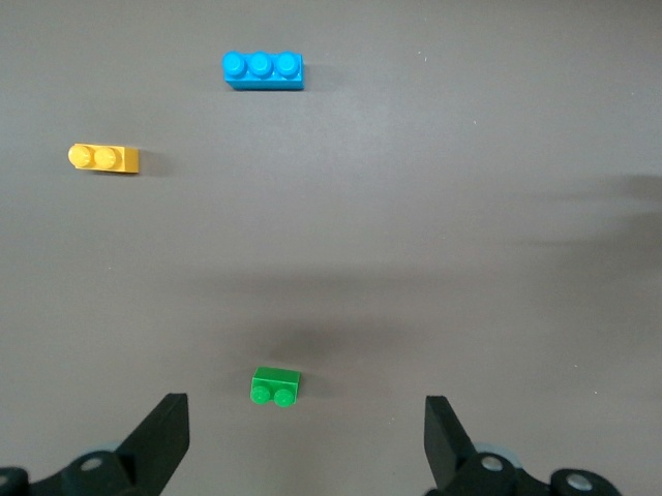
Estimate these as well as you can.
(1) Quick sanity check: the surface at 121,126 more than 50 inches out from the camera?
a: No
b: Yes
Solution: a
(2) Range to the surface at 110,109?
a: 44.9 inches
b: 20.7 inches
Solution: b
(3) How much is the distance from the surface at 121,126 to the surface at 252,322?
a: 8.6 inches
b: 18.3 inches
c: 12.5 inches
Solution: c
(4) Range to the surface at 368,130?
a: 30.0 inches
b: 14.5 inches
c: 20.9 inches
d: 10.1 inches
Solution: c
